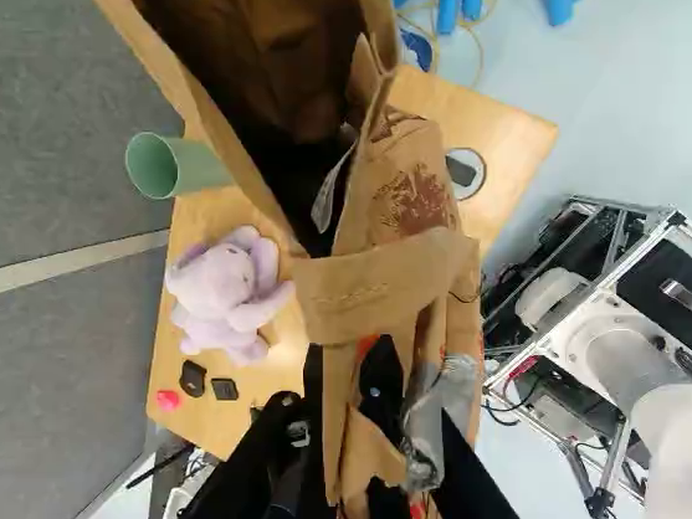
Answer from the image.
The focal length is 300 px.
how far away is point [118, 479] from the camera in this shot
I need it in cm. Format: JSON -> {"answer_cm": 93.2}
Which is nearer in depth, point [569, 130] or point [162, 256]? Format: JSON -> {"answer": "point [162, 256]"}
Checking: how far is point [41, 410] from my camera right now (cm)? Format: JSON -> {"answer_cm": 59.0}
